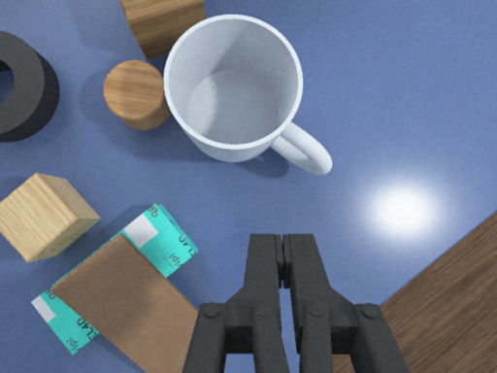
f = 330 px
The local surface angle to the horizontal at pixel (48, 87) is 88°.
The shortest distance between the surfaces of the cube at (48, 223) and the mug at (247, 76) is 8 cm.
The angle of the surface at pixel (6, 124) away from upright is 89°.
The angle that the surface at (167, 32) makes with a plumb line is 0°.
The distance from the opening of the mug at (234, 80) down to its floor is 6 cm.
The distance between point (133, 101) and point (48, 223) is 9 cm.
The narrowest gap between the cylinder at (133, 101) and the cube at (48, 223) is 5 cm.
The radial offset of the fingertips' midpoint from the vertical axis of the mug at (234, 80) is 8 cm.
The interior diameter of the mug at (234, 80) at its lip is 7 cm.
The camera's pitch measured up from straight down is 6°.
